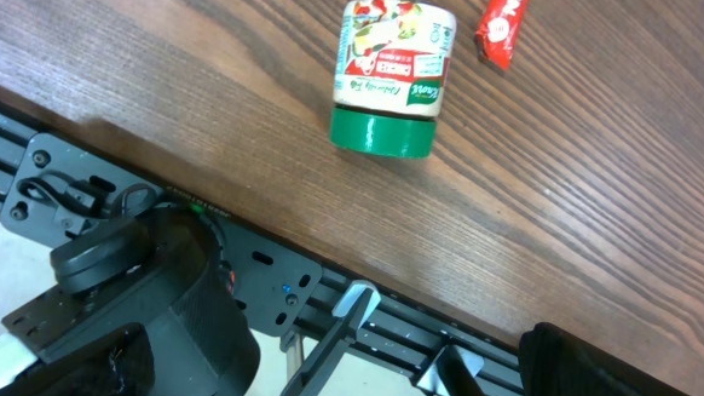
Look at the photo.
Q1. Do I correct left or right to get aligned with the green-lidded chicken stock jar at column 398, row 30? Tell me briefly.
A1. Easy: right.

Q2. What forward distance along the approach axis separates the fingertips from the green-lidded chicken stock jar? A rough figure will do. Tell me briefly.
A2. About 16 centimeters along the axis.

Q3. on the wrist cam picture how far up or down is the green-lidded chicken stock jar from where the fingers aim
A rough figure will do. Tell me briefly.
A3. Should be 6 centimeters up.

